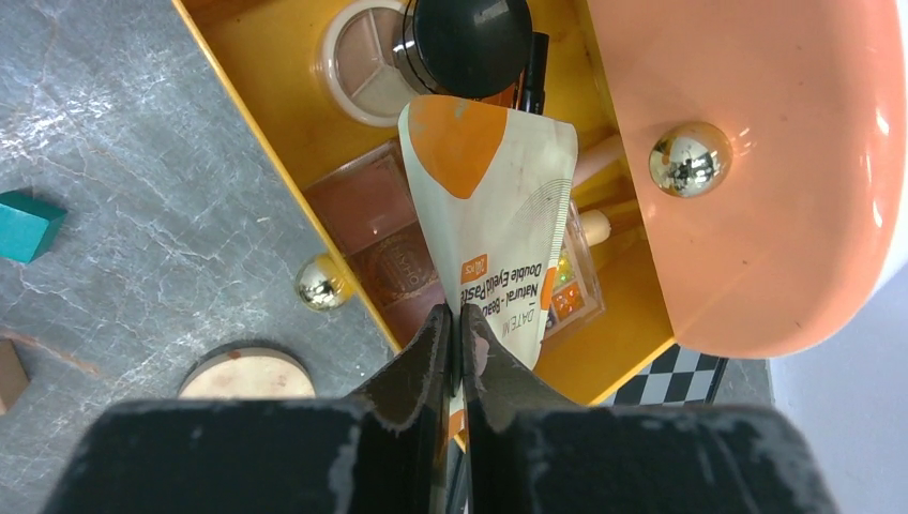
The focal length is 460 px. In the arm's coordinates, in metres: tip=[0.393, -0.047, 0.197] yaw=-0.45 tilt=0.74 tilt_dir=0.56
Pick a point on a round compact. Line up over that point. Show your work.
Round compact: pixel (365, 64)
Going straight down, the gripper lands at: (387, 261)
Offset right in the image ≈ -0.006 m
Offset up in the image ≈ 0.082 m
Image right, in the arm's axes = (cos(yaw), sin(yaw)) = (cos(-0.45), sin(-0.45)) = (0.900, -0.435)
Image up, in the arm's axes = (-sin(yaw), cos(yaw)) = (0.435, 0.900)
Move = offset right × image right + offset up × image up = -0.006 × (0.900, -0.435) + 0.082 × (0.435, 0.900) = (0.030, 0.076) m
Goal = tip + move = (0.393, -0.047) + (0.030, 0.076) = (0.423, 0.029) m
Distance to move = √(0.030² + 0.076²) = 0.082 m
Lined up before the move (within 0.02 m)? 0.082 ≥ 0.02, so no
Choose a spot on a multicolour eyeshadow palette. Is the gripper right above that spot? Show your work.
Multicolour eyeshadow palette: pixel (568, 295)
Going straight down, the gripper lands at: (387, 261)
Offset right in the image ≈ 0.090 m
Offset up in the image ≈ -0.026 m
Image right, in the arm's axes = (cos(yaw), sin(yaw)) = (cos(-0.45), sin(-0.45)) = (0.900, -0.435)
Image up, in the arm's axes = (-sin(yaw), cos(yaw)) = (0.435, 0.900)
Move = offset right × image right + offset up × image up = 0.090 × (0.900, -0.435) + (-0.026) × (0.435, 0.900) = (0.070, -0.063) m
Goal = tip + move = (0.393, -0.047) + (0.070, -0.063) = (0.463, -0.110) m
Distance to move = √(0.070² + (-0.063)²) = 0.094 m
Lined up (within 0.02 m)? 0.094 ≥ 0.02, so no
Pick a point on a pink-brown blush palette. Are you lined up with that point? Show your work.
Pink-brown blush palette: pixel (378, 229)
Going straight down, the gripper lands at: (387, 261)
Offset right in the image ≈ -0.004 m
Offset up in the image ≈ 0.015 m
Image right, in the arm's axes = (cos(yaw), sin(yaw)) = (cos(-0.45), sin(-0.45)) = (0.900, -0.435)
Image up, in the arm's axes = (-sin(yaw), cos(yaw)) = (0.435, 0.900)
Move = offset right × image right + offset up × image up = -0.004 × (0.900, -0.435) + 0.015 × (0.435, 0.900) = (0.003, 0.015) m
Goal = tip + move = (0.393, -0.047) + (0.003, 0.015) = (0.396, -0.032) m
Distance to move = √(0.003² + 0.015²) = 0.015 m
Lined up (within 0.02 m)? 0.015 < 0.02, so yes
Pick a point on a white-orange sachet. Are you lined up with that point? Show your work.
White-orange sachet: pixel (486, 205)
Going straight down, the gripper lands at: (387, 261)
Offset right in the image ≈ 0.011 m
Offset up in the image ≈ 0.034 m
Image right, in the arm's axes = (cos(yaw), sin(yaw)) = (cos(-0.45), sin(-0.45)) = (0.900, -0.435)
Image up, in the arm's axes = (-sin(yaw), cos(yaw)) = (0.435, 0.900)
Move = offset right × image right + offset up × image up = 0.011 × (0.900, -0.435) + 0.034 × (0.435, 0.900) = (0.025, 0.026) m
Goal = tip + move = (0.393, -0.047) + (0.025, 0.026) = (0.418, -0.021) m
Distance to move = √(0.025² + 0.026²) = 0.036 m
Lined up (within 0.02 m)? 0.036 ≥ 0.02, so no
